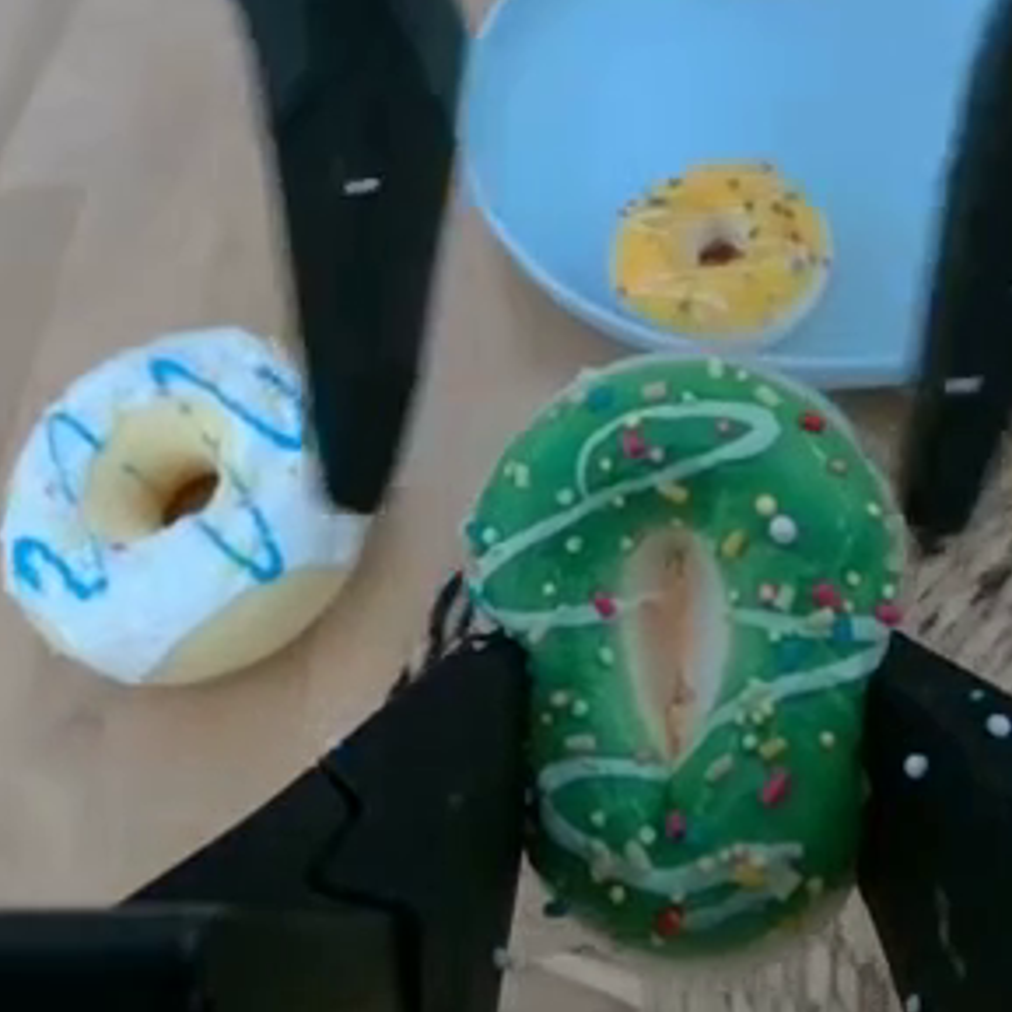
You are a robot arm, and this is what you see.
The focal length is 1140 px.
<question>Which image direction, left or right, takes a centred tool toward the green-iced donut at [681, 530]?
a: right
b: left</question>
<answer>a</answer>
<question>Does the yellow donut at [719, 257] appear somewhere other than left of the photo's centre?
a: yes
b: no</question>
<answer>a</answer>
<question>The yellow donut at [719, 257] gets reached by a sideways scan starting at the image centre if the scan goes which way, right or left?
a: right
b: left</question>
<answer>a</answer>
